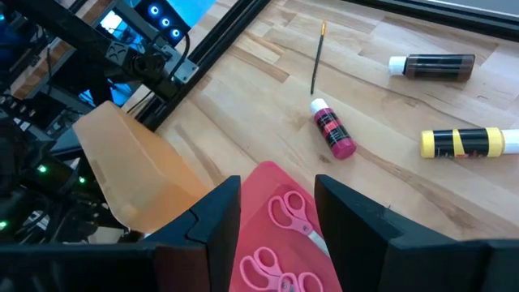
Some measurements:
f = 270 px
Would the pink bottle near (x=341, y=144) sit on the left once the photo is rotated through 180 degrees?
yes
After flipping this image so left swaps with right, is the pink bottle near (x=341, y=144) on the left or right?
left
